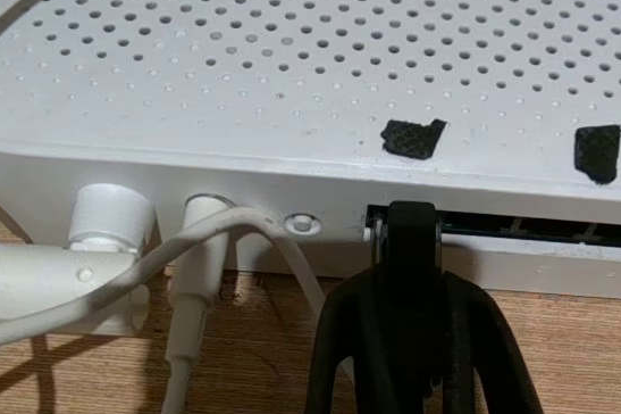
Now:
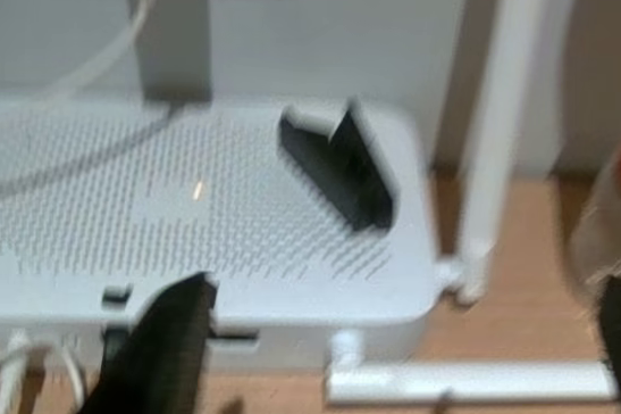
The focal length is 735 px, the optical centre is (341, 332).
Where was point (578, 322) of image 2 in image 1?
out of view
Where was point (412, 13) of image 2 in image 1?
out of view
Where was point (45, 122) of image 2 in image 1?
out of view
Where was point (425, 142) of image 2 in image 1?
out of view
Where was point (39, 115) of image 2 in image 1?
out of view
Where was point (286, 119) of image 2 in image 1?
out of view
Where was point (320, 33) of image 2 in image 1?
out of view
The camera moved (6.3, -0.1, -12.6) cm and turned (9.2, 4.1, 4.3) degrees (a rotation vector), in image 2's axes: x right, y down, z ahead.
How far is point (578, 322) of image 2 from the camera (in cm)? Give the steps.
Match in image 1: out of view, so can't triangulate
Depth ≈ 29.4 cm
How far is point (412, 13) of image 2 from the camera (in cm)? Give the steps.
Match in image 1: out of view, so can't triangulate
Depth ≈ 28.9 cm
